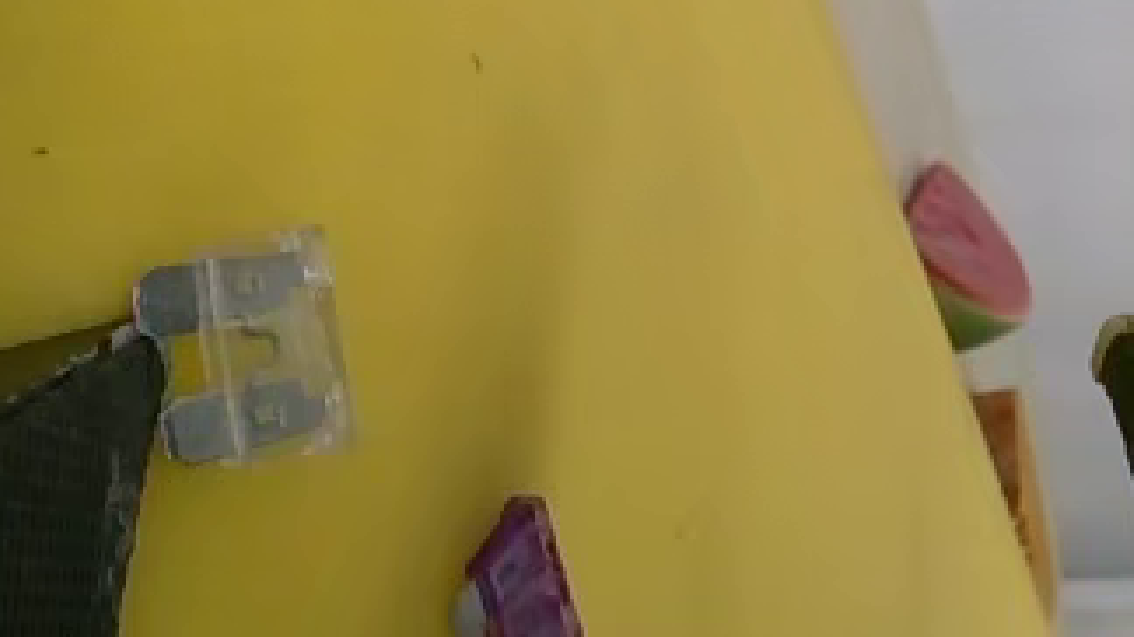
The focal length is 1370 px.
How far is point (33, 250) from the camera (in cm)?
9.3
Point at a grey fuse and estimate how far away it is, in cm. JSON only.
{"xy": [250, 351], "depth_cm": 10.4}
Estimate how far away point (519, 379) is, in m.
0.155
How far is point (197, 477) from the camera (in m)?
0.103
